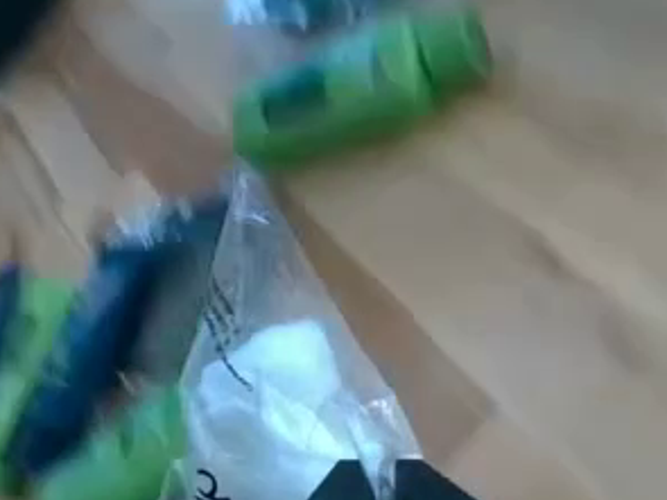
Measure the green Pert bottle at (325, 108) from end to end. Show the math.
Real span ≈ 9.9 cm
Opposite edges: (237, 153), (482, 30)
Span in the image = sqrt((482 - 237)^2 + (153 - 30)^2) = 274 px
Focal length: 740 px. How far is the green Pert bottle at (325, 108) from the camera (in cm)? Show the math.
Distance = focal length * real span / span in the image = 740 * 9.9 / 274 = 26.7 cm
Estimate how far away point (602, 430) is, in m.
0.191
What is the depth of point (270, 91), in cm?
27.6
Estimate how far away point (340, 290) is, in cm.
25.7
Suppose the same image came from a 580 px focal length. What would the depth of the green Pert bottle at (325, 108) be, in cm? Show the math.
Distance = focal length * real span / span in the image = 580 * 9.9 / 274 = 21.0 cm
